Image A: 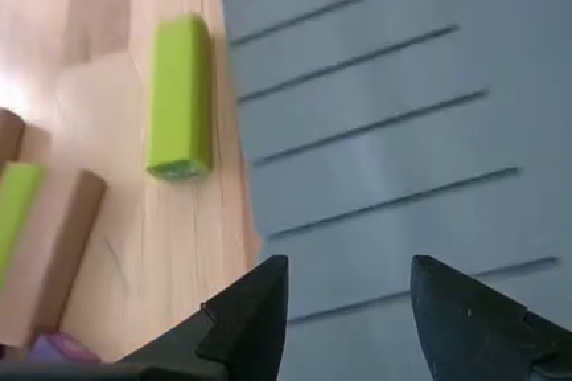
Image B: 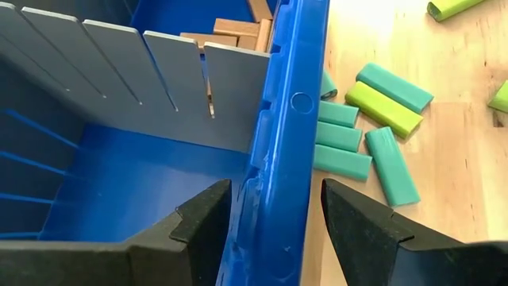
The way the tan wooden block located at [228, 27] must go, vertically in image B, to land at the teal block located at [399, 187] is down.
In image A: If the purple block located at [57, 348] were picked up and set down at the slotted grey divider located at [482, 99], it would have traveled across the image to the right.
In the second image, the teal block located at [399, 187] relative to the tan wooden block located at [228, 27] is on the right.
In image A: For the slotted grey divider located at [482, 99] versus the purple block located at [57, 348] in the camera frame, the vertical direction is up.
